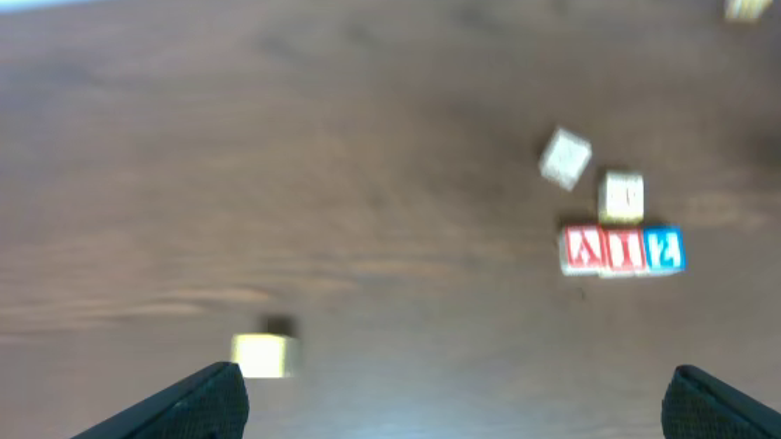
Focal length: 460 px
Quick check: width of the blue block at (663, 240)? Give it in cm.
3
